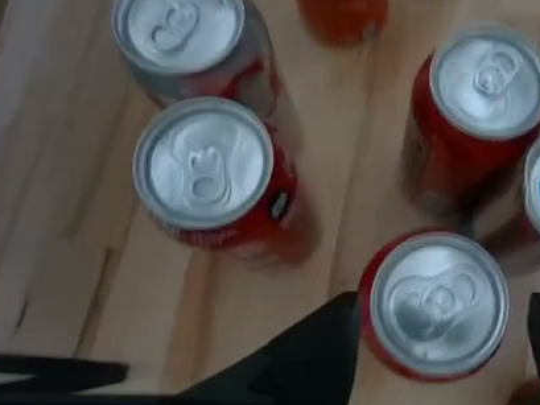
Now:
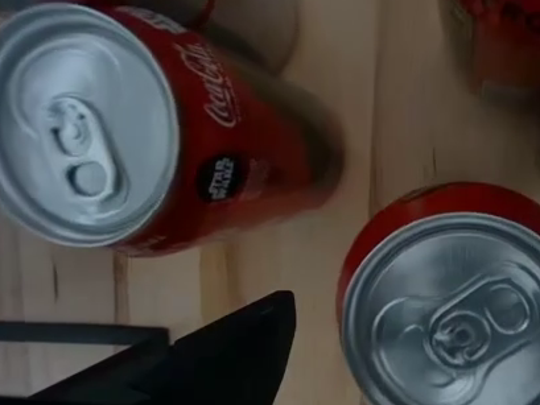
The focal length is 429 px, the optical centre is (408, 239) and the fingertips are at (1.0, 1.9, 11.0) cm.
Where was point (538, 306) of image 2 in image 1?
[480, 289]
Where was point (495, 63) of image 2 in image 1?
[436, 178]
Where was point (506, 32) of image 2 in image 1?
[445, 158]
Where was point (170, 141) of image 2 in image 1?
[264, 175]
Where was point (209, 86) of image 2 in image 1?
[285, 154]
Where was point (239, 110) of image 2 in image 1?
[294, 171]
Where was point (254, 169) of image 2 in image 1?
[292, 208]
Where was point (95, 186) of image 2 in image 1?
[207, 194]
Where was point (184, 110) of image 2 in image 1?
[274, 160]
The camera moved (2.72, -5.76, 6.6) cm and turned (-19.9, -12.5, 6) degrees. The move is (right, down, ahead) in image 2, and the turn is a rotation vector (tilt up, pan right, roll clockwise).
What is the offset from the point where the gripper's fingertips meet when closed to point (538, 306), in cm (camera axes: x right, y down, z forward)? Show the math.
Same point in image 1: (480, 289)
Lens distortion: small
Corrected for the turn = (480, 289) rotated by (19.9, 12.5, -6) degrees = (583, 122)
Parallax in y = 122 - 306 = -184 px
Pixels from centre = 122 - 239 = -117 px
Depth = (focal length · move down - pixels from centre · move ahead) / parallax = (429 · (-5.76) - (-117) · 6.6) / (-184) = (-2471.04 - (-772.2)) / (-184) = -1698.84 / (-184) = 9.2 cm
Right of the camera = (x - centre x) · depth / focal length = (538 - 408) · 9.2 / 429 = 2.8 cm
Down from the camera = (y - centre y) · depth / focal length = (306 - 239) · 9.2 / 429 = 1.4 cm
From the fingertips = (right, down, depth) - fingertips = (2.8, 1.4, 9.2) - (1.0, 1.9, 11.0) = (1.8, -0.5, -1.8) cm
Between the fingers? maybe
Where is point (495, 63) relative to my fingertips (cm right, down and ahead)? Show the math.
Same point in image 1: (436, 178)
Lens distortion: small
Corrected for the turn = (436, 178) rotated by (19.9, 12.5, -6) degrees = (527, -4)
Parallax in y = -4 - 63 = -67 px
Pixels from centre = -4 - 239 = -243 px
Depth = (focal length · move down - pixels from centre · move ahead) / parallax = (429 · (-5.76) - (-243) · 6.6) / (-67) = (-2471.04 - (-1603.8)) / (-67) = -867.24 / (-67) = 12.9 cm
Right of the camera = (x - centre x) · depth / focal length = (495 - 408) · 12.9 / 429 = 2.6 cm
Down from the camera = (y - centre y) · depth / focal length = (63 - 239) · 12.9 / 429 = -5.3 cm
From the fingertips = (right, down, depth) - fingertips = (2.6, -5.3, 12.9) - (1.0, 1.9, 11.0) = (1.6, -7.2, 1.9) cm
Between the fingers? no
